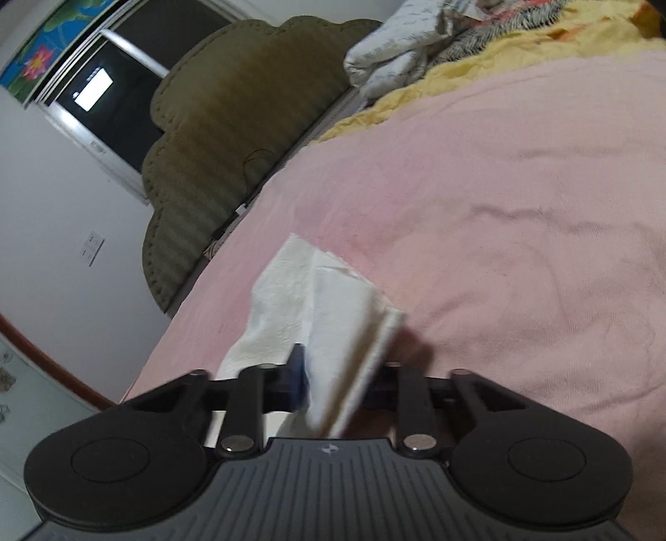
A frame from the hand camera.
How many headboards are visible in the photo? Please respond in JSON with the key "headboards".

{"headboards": 1}

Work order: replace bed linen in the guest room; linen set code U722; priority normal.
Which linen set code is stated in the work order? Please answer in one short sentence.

The linen set code stated in the work order is U722.

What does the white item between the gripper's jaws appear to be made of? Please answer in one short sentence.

The white item appears to be made of soft cloth or a similar tissue-like material.

The yellow blanket at (479, 63) vs the spot at (234, 247), which is nearer the lens?

The yellow blanket at (479, 63), by the look of it.

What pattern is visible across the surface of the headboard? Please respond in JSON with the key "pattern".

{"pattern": "stripes"}

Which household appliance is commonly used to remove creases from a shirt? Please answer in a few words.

A clothes iron.

is the spot at (180, 154) behind the spot at (172, 289) depth-wise
Write 1 for yes and 0 for no.

0

